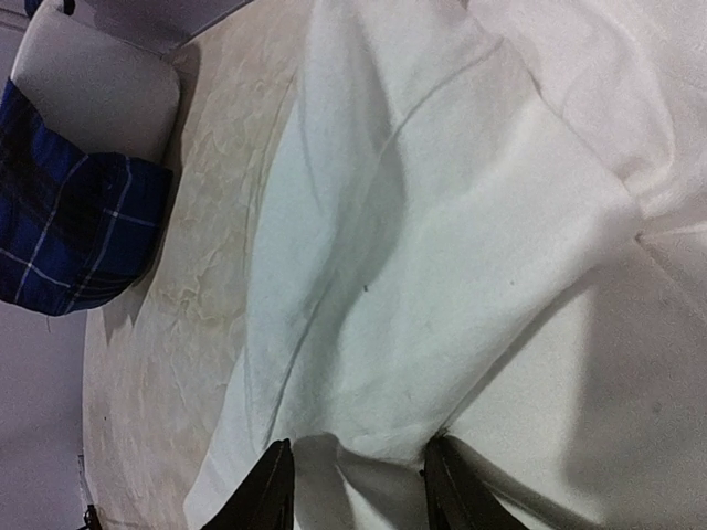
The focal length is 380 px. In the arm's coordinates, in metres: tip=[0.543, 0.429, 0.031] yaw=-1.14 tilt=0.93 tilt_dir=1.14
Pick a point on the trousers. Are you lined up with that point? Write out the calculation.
Trousers: pixel (442, 221)
Going straight down, the gripper lands at: (383, 449)
Gap right in the image ≈ 0.023 m
Gap up in the image ≈ 0.063 m
Image right, in the arm's axes = (cos(yaw), sin(yaw)) = (cos(-1.14), sin(-1.14)) = (0.418, -0.909)
Image up, in the arm's axes = (-sin(yaw), cos(yaw)) = (0.909, 0.418)
Move = gap right × image right + gap up × image up = 0.023 × (0.418, -0.909) + 0.063 × (0.909, 0.418) = (0.067, 0.005) m
New position = tip + move = (0.543, 0.429) + (0.067, 0.005) = (0.610, 0.434) m
Length of the move = √(0.067² + 0.005²) = 0.067 m
Lined up (within 0.02 m)? 0.067 ≥ 0.02, so no
